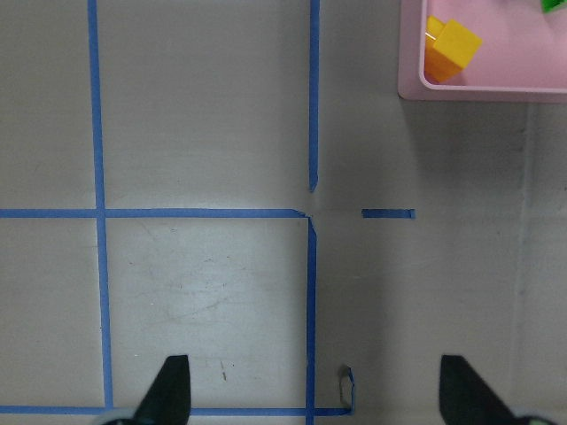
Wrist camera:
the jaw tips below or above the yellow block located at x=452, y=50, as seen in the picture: below
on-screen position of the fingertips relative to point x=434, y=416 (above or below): above
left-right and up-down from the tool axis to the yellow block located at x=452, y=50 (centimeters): 14.1 right / 18.4 up
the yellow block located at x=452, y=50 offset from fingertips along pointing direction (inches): 9.7
